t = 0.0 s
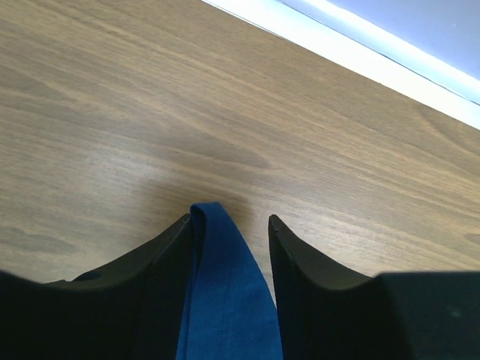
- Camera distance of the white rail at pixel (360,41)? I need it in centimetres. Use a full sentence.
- Along the camera's viewing axis, the white rail at pixel (360,41) is 17.5 centimetres out.
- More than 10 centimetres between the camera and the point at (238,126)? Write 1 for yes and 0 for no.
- 1
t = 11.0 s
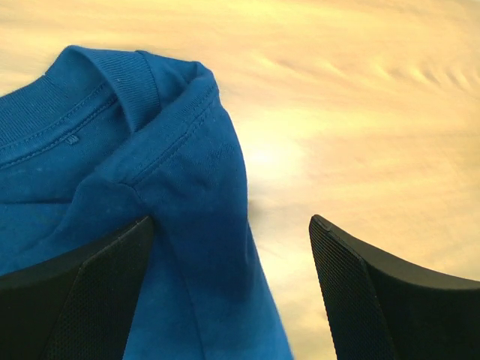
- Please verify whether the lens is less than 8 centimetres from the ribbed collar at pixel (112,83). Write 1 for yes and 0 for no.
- 0
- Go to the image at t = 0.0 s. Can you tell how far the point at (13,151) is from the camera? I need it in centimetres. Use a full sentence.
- Looking through the camera, the point at (13,151) is about 14.6 centimetres away.
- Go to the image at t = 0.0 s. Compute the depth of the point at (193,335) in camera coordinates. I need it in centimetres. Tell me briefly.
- The point at (193,335) sits 16.1 centimetres from the camera.
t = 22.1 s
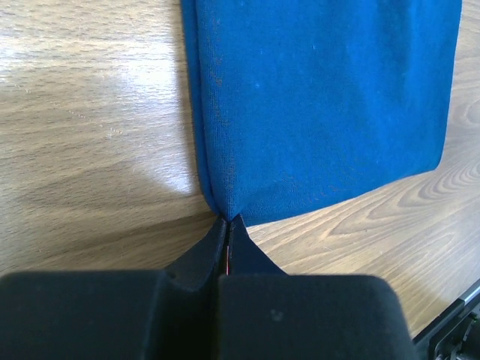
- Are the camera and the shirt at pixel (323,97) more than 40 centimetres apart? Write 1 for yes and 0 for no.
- 0
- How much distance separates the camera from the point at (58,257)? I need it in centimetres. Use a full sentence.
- In camera coordinates, the point at (58,257) has a depth of 11.2 centimetres.
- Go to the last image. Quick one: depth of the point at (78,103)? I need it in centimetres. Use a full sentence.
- From where the picture was taken, the point at (78,103) is about 10.5 centimetres away.
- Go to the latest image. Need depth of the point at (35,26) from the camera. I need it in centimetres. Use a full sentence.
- The z-distance from the camera to the point at (35,26) is 9.4 centimetres.
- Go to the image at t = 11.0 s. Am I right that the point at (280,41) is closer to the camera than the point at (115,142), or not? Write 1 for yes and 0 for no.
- 0
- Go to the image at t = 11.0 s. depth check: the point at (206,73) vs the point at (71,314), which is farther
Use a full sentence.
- Between the point at (71,314) and the point at (206,73), the one that lies farther from the camera is the point at (206,73).
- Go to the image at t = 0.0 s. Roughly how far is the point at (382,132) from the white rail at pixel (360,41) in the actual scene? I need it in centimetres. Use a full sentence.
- The straight-line distance between the point at (382,132) and the white rail at pixel (360,41) is 5.7 centimetres.
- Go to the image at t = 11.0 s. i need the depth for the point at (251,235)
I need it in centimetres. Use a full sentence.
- By my estimate, the point at (251,235) is 16.9 centimetres from the camera.
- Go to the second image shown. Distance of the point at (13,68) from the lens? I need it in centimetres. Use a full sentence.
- The distance from the camera to the point at (13,68) is 12.4 centimetres.
